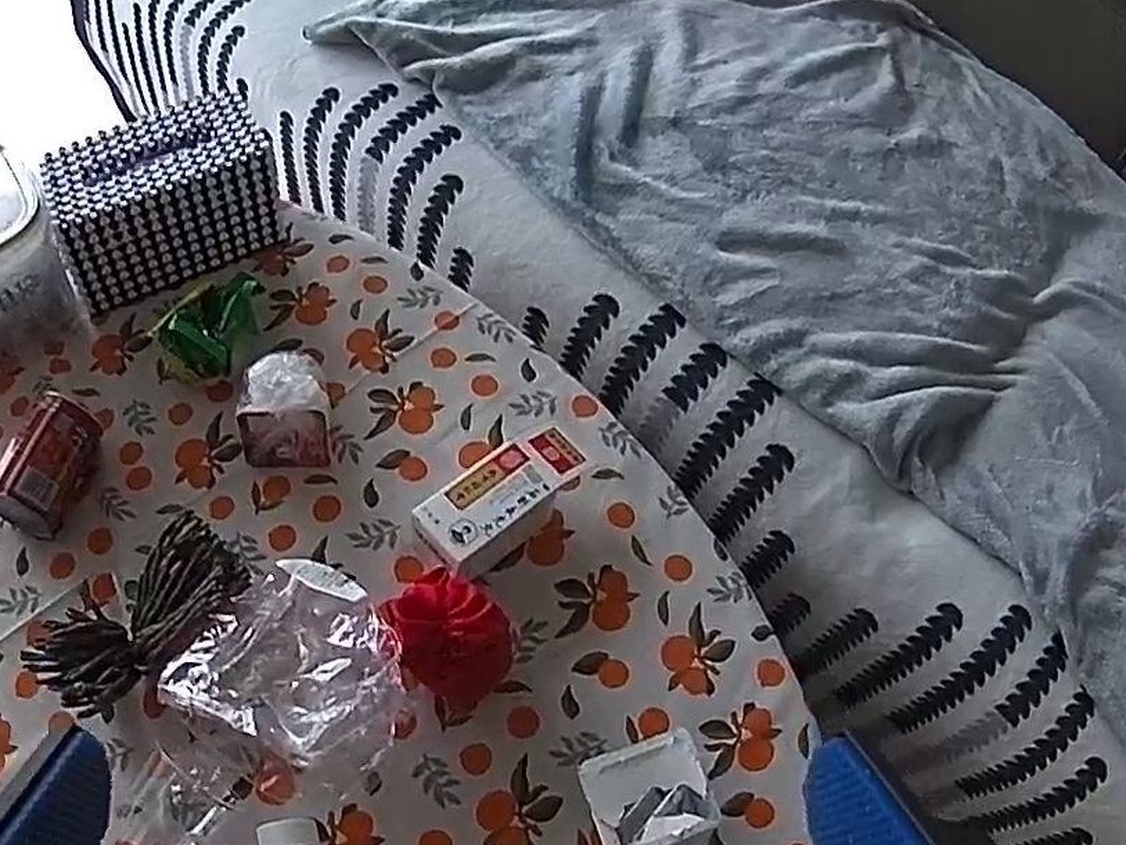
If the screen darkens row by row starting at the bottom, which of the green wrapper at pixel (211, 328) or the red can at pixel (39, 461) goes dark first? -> The red can.
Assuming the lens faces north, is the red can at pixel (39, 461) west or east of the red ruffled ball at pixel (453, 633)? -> West.
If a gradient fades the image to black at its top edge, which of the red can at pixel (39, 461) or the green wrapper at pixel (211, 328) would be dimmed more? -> The green wrapper.
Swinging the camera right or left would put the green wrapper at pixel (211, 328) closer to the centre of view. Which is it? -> Left.
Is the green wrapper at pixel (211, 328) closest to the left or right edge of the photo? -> Left.
